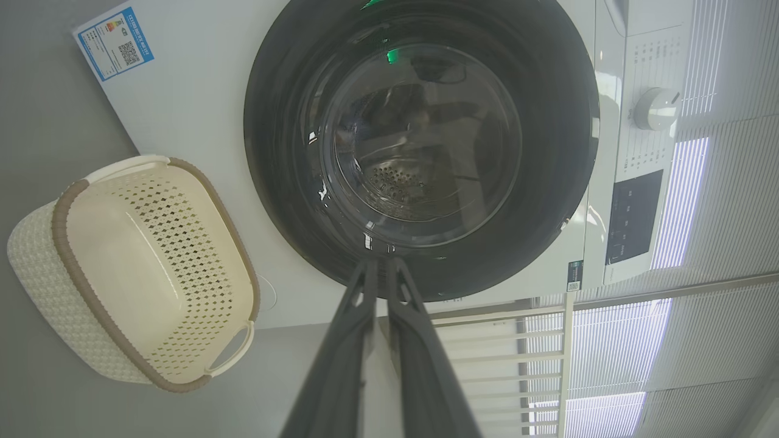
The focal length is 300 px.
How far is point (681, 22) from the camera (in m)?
0.336
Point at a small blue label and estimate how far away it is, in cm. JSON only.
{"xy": [114, 43], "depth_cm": 39.2}
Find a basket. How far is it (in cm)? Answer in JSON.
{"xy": [128, 257], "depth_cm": 43.5}
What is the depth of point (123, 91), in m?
0.421
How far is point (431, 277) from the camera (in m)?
0.484
